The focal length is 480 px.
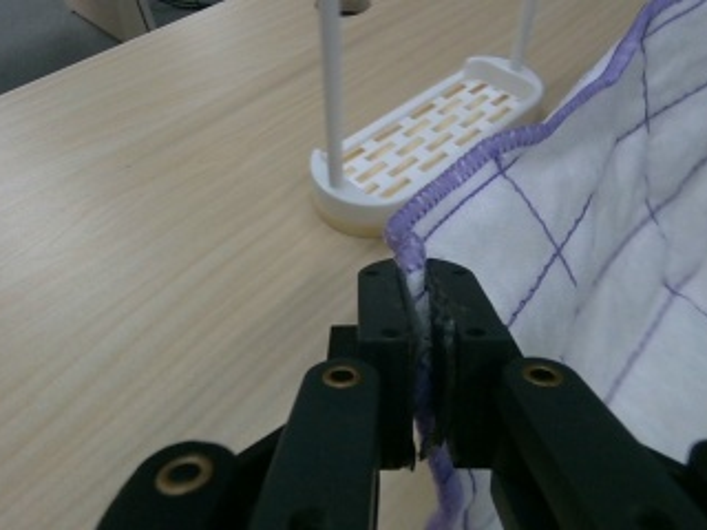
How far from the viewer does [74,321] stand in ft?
0.746

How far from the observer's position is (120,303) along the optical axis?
23.3 centimetres

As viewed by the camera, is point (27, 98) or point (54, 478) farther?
point (27, 98)

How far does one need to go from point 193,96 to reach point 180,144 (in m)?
0.053

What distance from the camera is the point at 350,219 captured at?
24.4cm

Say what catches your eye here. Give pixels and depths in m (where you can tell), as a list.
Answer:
- cloth (613, 255)
- rack (425, 133): 0.287 m

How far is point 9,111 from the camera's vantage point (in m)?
0.331

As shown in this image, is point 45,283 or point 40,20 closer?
point 45,283

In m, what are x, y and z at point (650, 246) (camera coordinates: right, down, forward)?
(0.143, -0.009, 0.224)

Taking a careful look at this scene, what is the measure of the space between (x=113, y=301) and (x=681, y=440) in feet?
0.836

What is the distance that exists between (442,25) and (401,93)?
10.7cm

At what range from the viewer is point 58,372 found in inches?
8.32

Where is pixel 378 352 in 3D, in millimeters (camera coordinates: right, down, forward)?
(4, 14, 78)

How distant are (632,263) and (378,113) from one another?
7.19 inches

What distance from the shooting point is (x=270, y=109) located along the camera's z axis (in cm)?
32.6

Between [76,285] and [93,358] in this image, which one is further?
[76,285]

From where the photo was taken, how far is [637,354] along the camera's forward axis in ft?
0.673

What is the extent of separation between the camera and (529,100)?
0.284 meters
